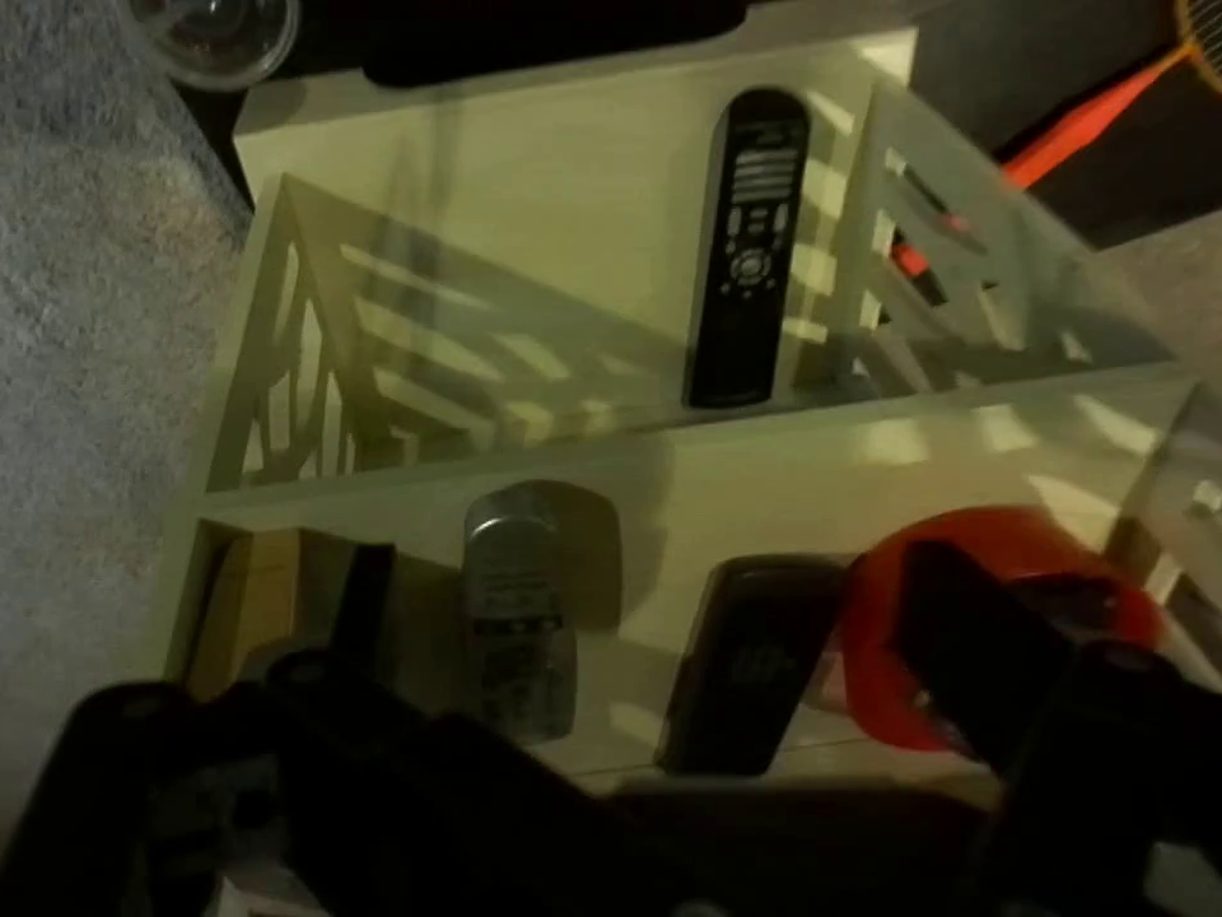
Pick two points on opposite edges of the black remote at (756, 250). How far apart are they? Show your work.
Real size: about 5.4 cm
Edges: (711, 245), (790, 255)
Size in the image = sqrt((790 - 711)^2 + (255 - 245)^2) = 80 px
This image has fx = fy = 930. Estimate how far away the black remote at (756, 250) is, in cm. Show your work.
Depth = focal length * real size / size in the image = 930 * 5.4 / 80 = 62.8 cm
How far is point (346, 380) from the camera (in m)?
0.693
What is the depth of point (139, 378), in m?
1.375
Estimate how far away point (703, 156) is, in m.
0.595
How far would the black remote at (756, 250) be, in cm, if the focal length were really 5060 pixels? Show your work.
Depth = focal length * real size / size in the image = 5060 * 5.4 / 80 = 341.6 cm
